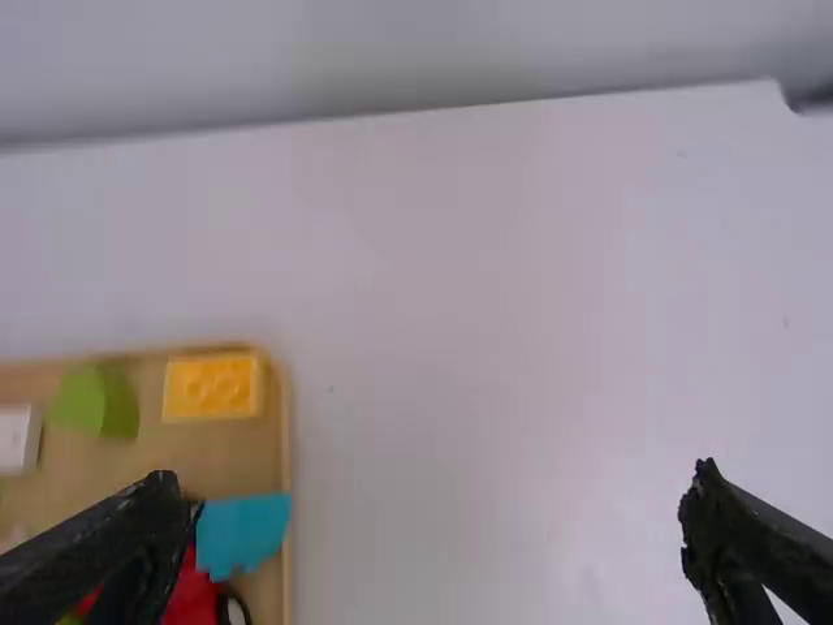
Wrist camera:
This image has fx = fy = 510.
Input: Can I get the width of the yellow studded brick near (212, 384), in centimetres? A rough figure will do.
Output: I'd put it at 4 cm.
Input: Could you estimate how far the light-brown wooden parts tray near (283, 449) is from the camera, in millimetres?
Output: 273 mm or so.
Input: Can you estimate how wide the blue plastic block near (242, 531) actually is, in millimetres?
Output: Maybe 41 mm.
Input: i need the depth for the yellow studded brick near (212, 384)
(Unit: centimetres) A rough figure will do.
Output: Somewhere near 27 cm.
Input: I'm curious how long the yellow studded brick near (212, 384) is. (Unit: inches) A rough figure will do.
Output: My estimate is 2 in.
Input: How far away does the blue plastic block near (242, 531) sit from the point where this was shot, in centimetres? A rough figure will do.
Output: Maybe 23 cm.
